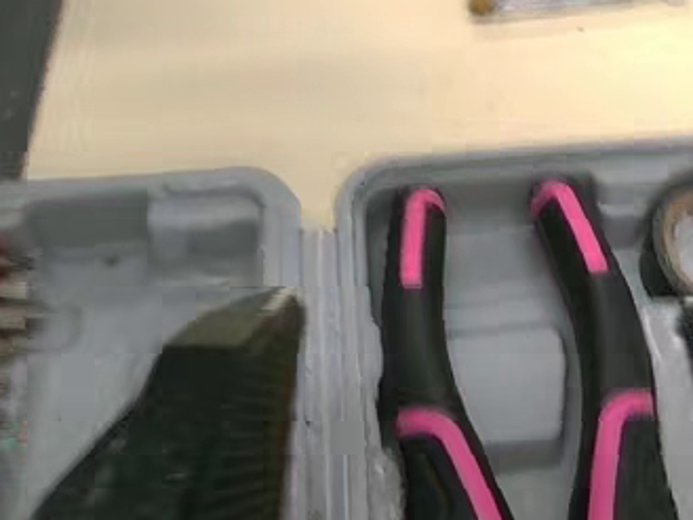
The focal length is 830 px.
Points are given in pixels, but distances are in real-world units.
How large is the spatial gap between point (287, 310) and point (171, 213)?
90 millimetres

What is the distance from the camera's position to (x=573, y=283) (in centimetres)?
17.2

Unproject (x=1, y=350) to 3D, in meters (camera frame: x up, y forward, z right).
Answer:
(-0.019, 0.177, -0.071)

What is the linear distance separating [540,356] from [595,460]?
3.2 cm

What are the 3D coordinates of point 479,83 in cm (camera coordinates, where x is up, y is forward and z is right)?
(5.1, 23.2, 3.8)

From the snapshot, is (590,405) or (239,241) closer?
(590,405)

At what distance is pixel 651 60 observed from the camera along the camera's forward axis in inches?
9.16

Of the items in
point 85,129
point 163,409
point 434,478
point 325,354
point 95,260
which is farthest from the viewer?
point 85,129

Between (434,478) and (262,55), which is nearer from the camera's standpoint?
(434,478)

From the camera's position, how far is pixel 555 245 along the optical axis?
18.0 cm

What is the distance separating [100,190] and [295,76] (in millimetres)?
75

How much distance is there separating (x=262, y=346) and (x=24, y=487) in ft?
0.327

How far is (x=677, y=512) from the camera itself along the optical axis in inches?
5.53

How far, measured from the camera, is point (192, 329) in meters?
0.091

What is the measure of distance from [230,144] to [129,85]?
0.041 metres

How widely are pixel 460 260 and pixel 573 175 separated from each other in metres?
0.033

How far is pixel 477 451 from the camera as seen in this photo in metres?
0.149

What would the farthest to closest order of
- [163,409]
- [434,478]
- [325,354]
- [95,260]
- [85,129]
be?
[85,129] → [95,260] → [325,354] → [434,478] → [163,409]

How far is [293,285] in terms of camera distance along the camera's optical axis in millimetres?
173

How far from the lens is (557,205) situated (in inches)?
7.14

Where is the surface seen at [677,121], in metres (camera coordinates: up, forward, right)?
(0.038, 0.218, 0.091)

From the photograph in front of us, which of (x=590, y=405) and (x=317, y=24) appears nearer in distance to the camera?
(x=590, y=405)

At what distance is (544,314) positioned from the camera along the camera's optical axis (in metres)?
0.179
